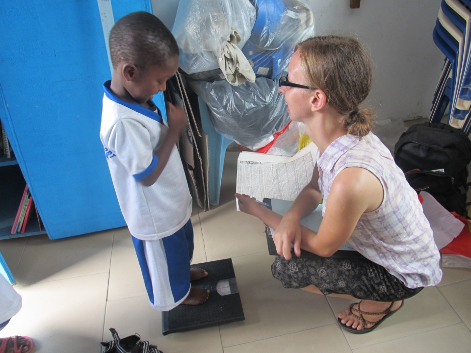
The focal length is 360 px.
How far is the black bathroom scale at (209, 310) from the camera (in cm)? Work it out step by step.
Endpoints: (161, 313), (240, 298)
Physical size ≈ 29.8 cm
Size in pixels = √((240 - 161)² + (313 - 298)²) = 80 px
Distance = focal length × physical size / size in pixels = 360 × 29.8 / 80 = 134.1 cm
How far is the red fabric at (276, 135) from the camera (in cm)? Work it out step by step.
Endpoints: (257, 152), (291, 121)
Physical size ≈ 23.0 cm
Size in pixels = √((291 - 257)² + (152 - 121)²) = 46 px
Distance = focal length × physical size / size in pixels = 360 × 23.0 / 46 = 180.0 cm
